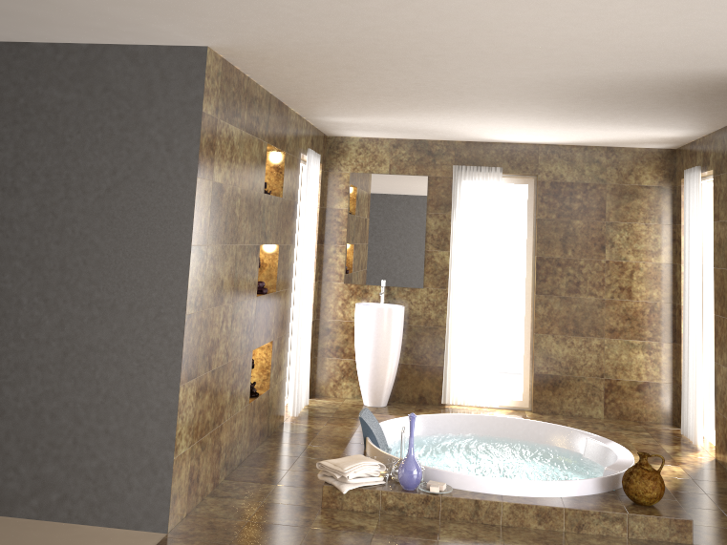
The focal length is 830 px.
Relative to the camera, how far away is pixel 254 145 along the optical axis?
5.45 m

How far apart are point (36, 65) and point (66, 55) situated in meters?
0.18

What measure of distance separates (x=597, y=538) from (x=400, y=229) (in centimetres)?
389

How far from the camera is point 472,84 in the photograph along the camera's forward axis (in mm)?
5034

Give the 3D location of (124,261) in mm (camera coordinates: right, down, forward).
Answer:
(-1263, -66, 4428)

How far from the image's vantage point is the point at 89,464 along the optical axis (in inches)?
177

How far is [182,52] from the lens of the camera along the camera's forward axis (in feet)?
14.3

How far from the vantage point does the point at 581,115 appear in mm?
6005

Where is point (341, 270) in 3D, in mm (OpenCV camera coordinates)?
(-214, -29, 8153)

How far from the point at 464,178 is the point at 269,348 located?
8.82 ft

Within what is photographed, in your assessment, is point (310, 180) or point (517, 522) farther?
point (310, 180)

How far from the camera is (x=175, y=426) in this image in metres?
4.42

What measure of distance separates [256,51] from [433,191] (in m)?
3.85

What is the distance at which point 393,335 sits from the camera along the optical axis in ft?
25.3

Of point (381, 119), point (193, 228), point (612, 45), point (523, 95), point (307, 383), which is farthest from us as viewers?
point (307, 383)

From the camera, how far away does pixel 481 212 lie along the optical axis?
792 centimetres

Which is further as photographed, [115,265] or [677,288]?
[677,288]

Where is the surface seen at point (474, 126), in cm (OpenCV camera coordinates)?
(94, -123, 691)

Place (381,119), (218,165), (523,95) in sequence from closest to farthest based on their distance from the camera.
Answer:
1. (218,165)
2. (523,95)
3. (381,119)

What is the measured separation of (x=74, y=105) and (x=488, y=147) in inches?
177

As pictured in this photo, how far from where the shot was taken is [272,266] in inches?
252

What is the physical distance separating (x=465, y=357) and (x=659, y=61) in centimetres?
429

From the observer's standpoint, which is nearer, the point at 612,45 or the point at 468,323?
the point at 612,45
